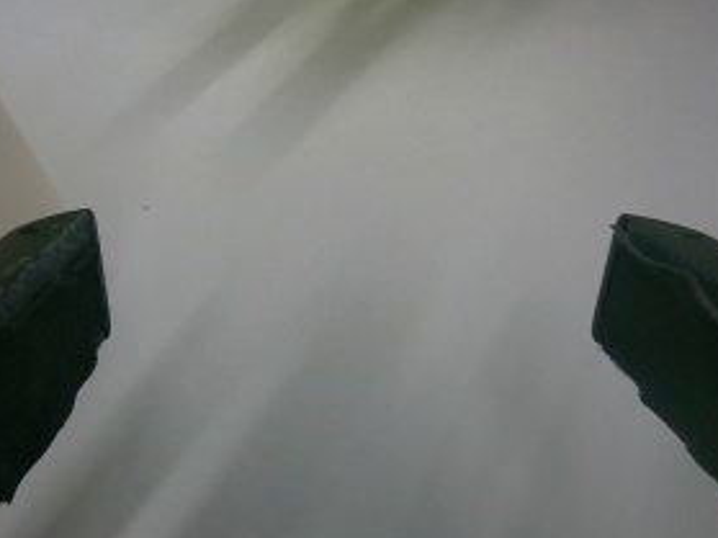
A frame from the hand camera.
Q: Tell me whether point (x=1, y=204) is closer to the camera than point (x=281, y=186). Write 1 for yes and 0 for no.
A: 1
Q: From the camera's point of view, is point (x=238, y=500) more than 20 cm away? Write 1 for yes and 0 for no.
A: 0
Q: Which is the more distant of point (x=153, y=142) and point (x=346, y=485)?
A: point (x=153, y=142)
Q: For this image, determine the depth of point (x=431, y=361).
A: 14.6 cm
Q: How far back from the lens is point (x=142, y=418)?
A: 14.2 cm
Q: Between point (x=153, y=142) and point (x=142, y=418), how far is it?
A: 12.2 cm
